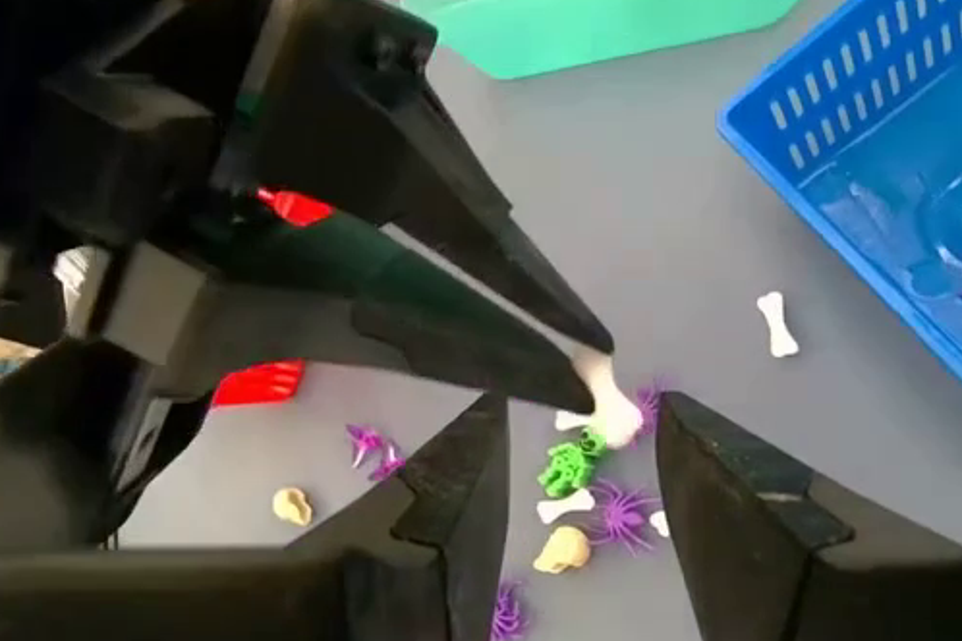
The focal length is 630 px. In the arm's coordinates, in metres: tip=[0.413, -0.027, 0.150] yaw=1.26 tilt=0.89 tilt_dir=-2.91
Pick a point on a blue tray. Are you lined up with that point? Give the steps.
Blue tray: at (957, 95)
Where the gripper would land if lowered vertically: (778, 493)
Error right in the image ≈ 0.082 m
Error up in the image ≈ 0.136 m
Image right, in the arm's axes = (cos(yaw), sin(yaw)) = (cos(1.26), sin(1.26)) = (0.306, 0.952)
Image up, in the arm's axes = (-sin(yaw), cos(yaw)) = (-0.952, 0.306)
Move = error right × image right + error up × image up = 0.082 × (0.306, 0.952) + 0.136 × (-0.952, 0.306) = (-0.104, 0.120) m
Target = tip + move = (0.413, -0.027) + (-0.104, 0.120) = (0.309, 0.093) m
Length of the move = √((-0.104)² + 0.120²) = 0.159 m
Lined up (within 0.02 m)? 0.159 ≥ 0.02, so no
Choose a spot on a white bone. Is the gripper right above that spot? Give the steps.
White bone: at (785, 346)
Where the gripper would land if lowered vertically: (778, 493)
Error right in the image ≈ 0.010 m
Error up in the image ≈ 0.053 m
Image right, in the arm's axes = (cos(yaw), sin(yaw)) = (cos(1.26), sin(1.26)) = (0.306, 0.952)
Image up, in the arm's axes = (-sin(yaw), cos(yaw)) = (-0.952, 0.306)
Move = error right × image right + error up × image up = 0.010 × (0.306, 0.952) + 0.053 × (-0.952, 0.306) = (-0.047, 0.026) m
Target = tip + move = (0.413, -0.027) + (-0.047, 0.026) = (0.366, -0.001) m
Length of the move = √((-0.047)² + 0.026²) = 0.054 m
Lined up (within 0.02 m)? 0.054 ≥ 0.02, so no
